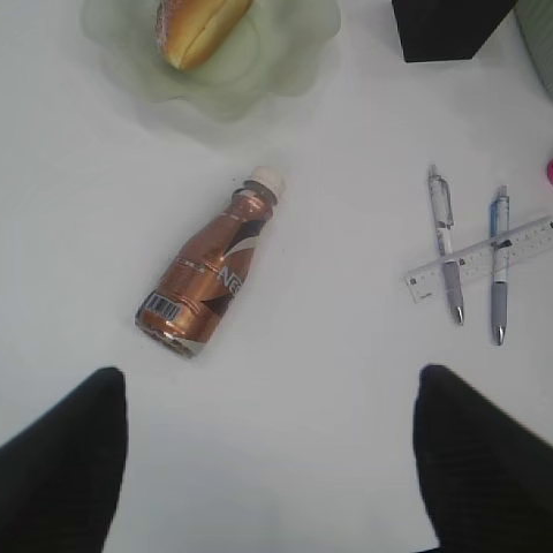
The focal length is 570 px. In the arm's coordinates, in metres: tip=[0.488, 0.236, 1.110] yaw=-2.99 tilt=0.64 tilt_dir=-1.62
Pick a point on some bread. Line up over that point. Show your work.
Bread: at (192, 28)
Going straight down, the gripper lands at: (202, 408)
Gap right in the image ≈ -0.021 m
Gap up in the image ≈ 0.307 m
Image right, in the arm's axes = (cos(yaw), sin(yaw)) = (cos(-2.99), sin(-2.99)) = (-0.989, -0.151)
Image up, in the arm's axes = (-sin(yaw), cos(yaw)) = (0.151, -0.989)
Move = gap right × image right + gap up × image up = -0.021 × (-0.989, -0.151) + 0.307 × (0.151, -0.989) = (0.067, -0.300) m
Goal = tip + move = (0.488, 0.236) + (0.067, -0.300) = (0.555, -0.064) m
Length of the move = √(0.067² + (-0.300)²) = 0.307 m
Lined up to begin with (within 0.02 m)? 0.307 ≥ 0.02, so no
